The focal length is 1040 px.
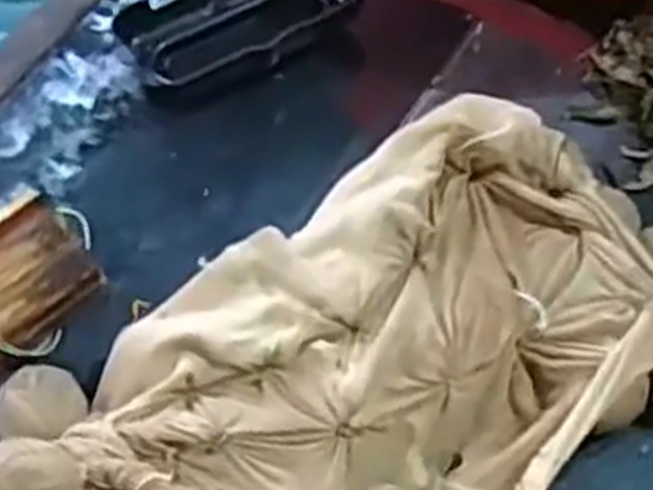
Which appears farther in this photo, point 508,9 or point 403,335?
point 508,9

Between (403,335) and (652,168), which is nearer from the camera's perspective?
(403,335)

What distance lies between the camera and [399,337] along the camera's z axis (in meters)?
0.37

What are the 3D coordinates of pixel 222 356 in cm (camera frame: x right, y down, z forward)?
(-3.6, 3.8, 35.7)

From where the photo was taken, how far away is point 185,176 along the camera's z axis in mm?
445

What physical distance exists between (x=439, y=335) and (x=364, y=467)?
0.06 m

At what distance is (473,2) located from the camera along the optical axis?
19.44 inches

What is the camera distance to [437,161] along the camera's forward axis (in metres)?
0.39

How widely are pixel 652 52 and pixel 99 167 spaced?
0.794ft

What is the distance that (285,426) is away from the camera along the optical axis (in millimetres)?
352

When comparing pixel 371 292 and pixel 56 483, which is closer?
pixel 56 483

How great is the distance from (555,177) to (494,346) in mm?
75

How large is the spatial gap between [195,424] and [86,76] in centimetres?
19.5

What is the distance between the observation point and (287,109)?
505 millimetres

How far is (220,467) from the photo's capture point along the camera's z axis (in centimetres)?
34.8

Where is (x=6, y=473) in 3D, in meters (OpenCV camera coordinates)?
(-0.099, 0.071, 0.320)

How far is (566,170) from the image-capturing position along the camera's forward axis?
0.40 m

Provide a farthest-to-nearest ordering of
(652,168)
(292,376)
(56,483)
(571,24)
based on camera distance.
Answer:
(571,24) > (652,168) > (292,376) > (56,483)

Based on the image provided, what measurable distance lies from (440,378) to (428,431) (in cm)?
2.1

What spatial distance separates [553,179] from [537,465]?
115mm

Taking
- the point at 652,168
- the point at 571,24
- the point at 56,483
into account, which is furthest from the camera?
the point at 571,24

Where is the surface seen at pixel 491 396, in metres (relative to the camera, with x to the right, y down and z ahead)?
(0.058, 0.054, 0.372)

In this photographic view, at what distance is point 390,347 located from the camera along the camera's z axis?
0.37 meters
